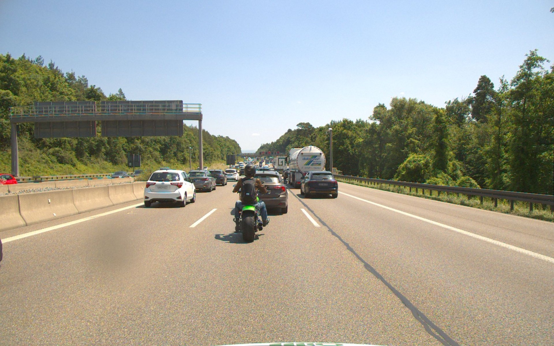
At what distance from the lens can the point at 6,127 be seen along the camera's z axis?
63.1m

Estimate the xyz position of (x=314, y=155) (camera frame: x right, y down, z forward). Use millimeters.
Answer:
(2711, -1116, 37662)

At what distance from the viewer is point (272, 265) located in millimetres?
7599

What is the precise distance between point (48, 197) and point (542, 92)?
35.3 meters

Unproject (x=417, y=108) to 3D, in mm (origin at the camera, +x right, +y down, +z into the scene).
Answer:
(21665, -9343, 74310)

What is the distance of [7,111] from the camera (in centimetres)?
6632

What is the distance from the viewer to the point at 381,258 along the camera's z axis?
841cm

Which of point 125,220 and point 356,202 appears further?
point 356,202

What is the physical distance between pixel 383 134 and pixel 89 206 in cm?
6458

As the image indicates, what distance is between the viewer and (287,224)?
13.5 meters

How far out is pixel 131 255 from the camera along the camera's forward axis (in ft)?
28.1

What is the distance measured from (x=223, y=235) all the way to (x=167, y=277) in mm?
4309

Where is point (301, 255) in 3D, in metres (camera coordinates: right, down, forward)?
(0.36, 1.51, 8.60)

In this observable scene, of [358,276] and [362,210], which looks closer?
[358,276]

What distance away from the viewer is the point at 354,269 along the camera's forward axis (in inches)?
290

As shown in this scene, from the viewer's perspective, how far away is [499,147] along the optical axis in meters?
43.1

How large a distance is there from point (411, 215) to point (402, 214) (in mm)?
565

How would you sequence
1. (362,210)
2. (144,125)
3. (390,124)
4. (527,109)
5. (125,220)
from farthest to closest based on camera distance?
(390,124) → (144,125) → (527,109) → (362,210) → (125,220)

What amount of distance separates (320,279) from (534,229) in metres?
8.64

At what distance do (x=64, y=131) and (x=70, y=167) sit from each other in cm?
2065

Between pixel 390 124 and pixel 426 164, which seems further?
pixel 390 124

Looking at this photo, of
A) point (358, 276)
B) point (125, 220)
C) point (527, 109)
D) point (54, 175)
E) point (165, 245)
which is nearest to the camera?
point (358, 276)

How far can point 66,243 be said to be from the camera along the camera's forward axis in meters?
9.75
